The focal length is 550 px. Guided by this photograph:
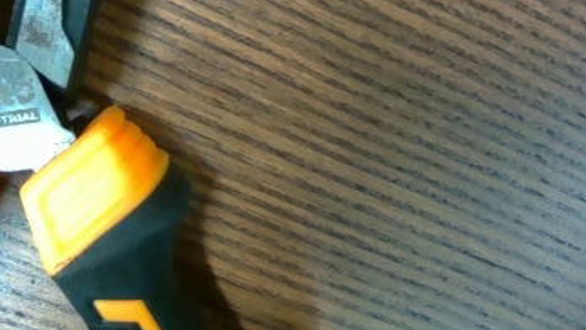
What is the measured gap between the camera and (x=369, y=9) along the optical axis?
0.272 feet

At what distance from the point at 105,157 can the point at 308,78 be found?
0.109 ft

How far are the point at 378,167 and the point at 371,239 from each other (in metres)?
0.01

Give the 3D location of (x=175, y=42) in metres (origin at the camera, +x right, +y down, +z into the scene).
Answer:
(-0.018, -0.018, 0.081)

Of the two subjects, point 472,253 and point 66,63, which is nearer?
point 66,63

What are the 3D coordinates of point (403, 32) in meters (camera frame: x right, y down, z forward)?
(0.016, -0.020, 0.084)

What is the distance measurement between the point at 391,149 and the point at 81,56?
0.161 feet

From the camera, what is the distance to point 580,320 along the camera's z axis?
0.340ft

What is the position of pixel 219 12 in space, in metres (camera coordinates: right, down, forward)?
(-0.011, -0.022, 0.080)

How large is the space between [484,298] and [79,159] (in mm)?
73

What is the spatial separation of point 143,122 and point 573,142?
0.07 m

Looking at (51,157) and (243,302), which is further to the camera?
(243,302)

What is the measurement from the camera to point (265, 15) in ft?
0.27

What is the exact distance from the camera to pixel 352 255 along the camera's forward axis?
9.5 cm

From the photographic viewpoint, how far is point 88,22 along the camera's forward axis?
0.07 m

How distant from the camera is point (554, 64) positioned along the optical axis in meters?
0.09

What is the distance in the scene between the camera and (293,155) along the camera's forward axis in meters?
0.09

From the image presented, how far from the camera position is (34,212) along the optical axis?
6.9cm

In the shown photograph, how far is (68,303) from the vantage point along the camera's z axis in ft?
0.30

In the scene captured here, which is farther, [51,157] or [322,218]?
[322,218]
